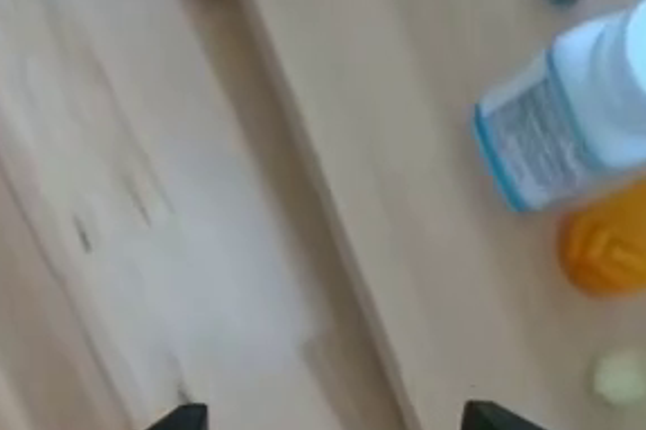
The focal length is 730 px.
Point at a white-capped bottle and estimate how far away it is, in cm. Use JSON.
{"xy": [626, 82], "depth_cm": 21.5}
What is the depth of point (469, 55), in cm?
29.7
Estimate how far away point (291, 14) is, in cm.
28.0
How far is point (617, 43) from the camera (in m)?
0.216
